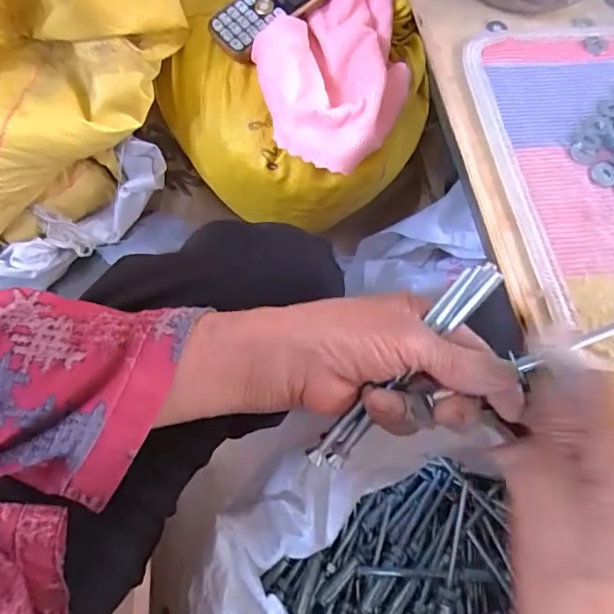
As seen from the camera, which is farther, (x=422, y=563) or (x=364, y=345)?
(x=422, y=563)

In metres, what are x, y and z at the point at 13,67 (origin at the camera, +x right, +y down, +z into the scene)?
(-0.283, -0.230, 0.429)

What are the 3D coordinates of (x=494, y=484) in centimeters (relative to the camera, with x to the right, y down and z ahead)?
(18.0, 16.7, 52.9)

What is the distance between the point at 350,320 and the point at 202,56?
1.129 feet

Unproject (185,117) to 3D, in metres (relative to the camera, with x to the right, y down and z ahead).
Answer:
(-0.131, -0.204, 0.497)

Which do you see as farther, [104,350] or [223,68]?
[223,68]

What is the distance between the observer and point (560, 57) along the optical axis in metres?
0.393

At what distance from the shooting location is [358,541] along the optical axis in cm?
48.4

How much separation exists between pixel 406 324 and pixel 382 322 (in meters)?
0.012

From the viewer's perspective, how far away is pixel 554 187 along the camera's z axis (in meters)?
0.351

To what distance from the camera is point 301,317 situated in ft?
0.916

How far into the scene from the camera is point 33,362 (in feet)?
0.949

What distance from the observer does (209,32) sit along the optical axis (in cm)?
44.9

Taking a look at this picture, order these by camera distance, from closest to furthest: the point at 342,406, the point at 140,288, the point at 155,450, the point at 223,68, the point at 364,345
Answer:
the point at 364,345 < the point at 342,406 < the point at 140,288 < the point at 155,450 < the point at 223,68

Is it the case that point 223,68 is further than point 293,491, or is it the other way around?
point 223,68

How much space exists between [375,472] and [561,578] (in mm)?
197

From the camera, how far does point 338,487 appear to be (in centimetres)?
40.2

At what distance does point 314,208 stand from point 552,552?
13.52 inches

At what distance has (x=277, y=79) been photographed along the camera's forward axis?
426 mm

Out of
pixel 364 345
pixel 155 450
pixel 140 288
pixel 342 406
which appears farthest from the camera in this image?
pixel 155 450

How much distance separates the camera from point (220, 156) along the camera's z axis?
471mm

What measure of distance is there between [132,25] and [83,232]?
23.3 cm

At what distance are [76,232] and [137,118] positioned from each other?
0.164 m
